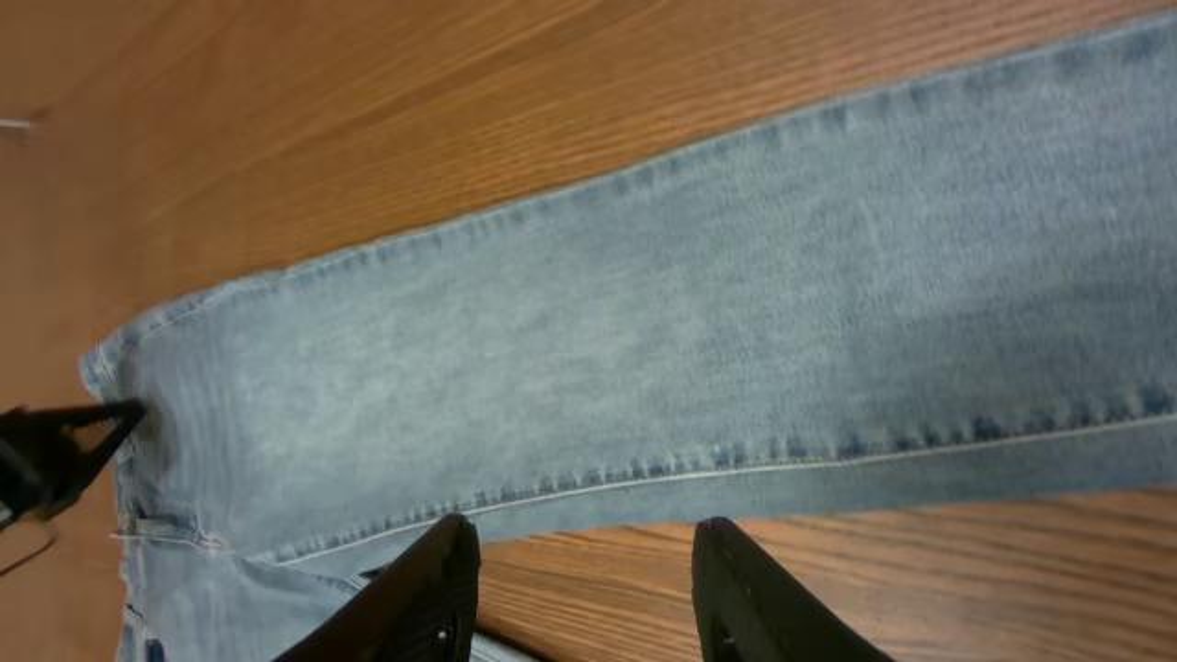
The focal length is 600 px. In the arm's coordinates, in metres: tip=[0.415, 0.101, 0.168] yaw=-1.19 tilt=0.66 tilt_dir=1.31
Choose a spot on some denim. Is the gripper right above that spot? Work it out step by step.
Denim: at (828, 319)
Where the gripper would land: (811, 396)
Offset right in the picture ~ 0.005 m
Offset up in the picture ~ 0.032 m
Picture right, in the arm's axes = (cos(yaw), sin(yaw)) = (cos(-1.19), sin(-1.19)) = (0.372, -0.928)
Picture up, in the arm's axes = (-sin(yaw), cos(yaw)) = (0.928, 0.372)
Move = offset right * picture right + offset up * picture up = 0.005 * (0.372, -0.928) + 0.032 * (0.928, 0.372) = (0.032, 0.007) m
Goal = tip + move = (0.415, 0.101) + (0.032, 0.007) = (0.447, 0.108) m
Distance to move = sqrt(0.032**2 + 0.007**2) = 0.033 m
Lined up (within 0.02 m)? 0.033 >= 0.02, so no
